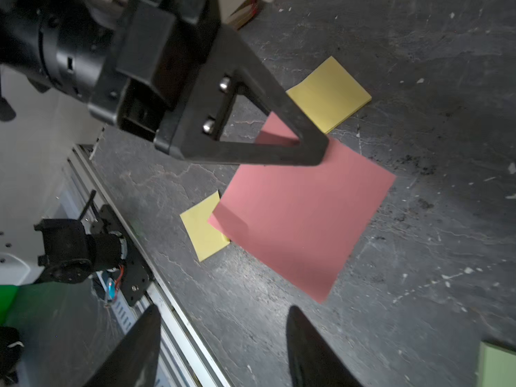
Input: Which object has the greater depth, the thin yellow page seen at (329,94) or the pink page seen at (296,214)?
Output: the thin yellow page
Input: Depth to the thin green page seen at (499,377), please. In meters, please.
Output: 0.193m
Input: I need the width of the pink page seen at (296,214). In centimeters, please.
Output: 7.5cm
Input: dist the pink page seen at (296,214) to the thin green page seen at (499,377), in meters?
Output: 0.238m
